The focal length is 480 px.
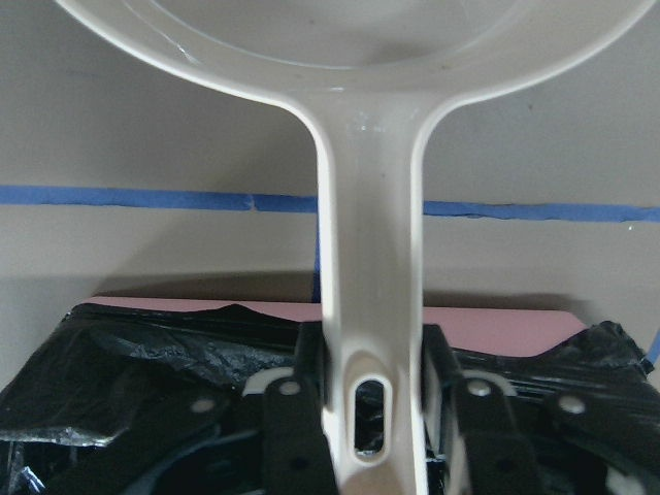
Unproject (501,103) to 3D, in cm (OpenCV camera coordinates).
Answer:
(8.2, -7.0, 23.3)

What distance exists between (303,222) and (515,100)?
0.395 ft

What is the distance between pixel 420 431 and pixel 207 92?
167mm

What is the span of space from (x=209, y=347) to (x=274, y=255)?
0.062 m

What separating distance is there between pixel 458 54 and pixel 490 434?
5.10 inches

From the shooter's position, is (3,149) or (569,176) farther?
(569,176)

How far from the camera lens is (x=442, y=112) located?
0.134m

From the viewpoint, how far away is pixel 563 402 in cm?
10.2

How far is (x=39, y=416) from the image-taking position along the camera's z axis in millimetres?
174

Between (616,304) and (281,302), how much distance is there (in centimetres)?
20.2

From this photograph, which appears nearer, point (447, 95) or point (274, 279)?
point (447, 95)

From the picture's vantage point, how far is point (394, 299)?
0.139 metres

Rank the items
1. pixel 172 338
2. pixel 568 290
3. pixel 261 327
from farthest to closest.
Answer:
1. pixel 568 290
2. pixel 261 327
3. pixel 172 338

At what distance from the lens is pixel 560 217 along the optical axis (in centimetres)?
26.1

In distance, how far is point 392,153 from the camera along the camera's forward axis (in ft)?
0.443

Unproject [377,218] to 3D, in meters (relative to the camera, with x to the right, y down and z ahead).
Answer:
(0.013, -0.008, 0.137)

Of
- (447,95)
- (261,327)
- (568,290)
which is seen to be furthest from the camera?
(568,290)

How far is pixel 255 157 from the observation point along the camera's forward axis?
0.755ft

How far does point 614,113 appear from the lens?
242mm

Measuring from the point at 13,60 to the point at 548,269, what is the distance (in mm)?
284

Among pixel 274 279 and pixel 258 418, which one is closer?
pixel 258 418

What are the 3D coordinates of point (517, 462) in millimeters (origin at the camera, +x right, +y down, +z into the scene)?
(31, 37, 82)

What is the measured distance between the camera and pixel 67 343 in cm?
20.9
